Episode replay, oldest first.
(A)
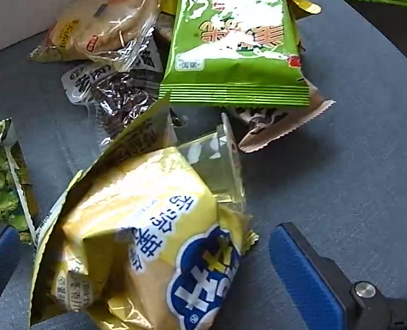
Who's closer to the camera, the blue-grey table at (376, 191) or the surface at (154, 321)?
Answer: The surface at (154, 321)
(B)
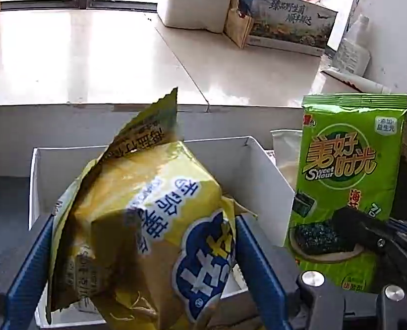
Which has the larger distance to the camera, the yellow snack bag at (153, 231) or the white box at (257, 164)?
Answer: The white box
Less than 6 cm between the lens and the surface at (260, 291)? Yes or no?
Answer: No
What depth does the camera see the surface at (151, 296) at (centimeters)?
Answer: 8.2 cm
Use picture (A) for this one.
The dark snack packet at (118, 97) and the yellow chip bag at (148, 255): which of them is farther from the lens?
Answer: The dark snack packet
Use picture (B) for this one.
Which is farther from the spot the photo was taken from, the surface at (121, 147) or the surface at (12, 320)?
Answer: The surface at (121, 147)
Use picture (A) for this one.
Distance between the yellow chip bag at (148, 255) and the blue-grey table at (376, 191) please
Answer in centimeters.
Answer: 16.3 cm
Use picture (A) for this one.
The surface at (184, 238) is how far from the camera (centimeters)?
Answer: 8.8 cm
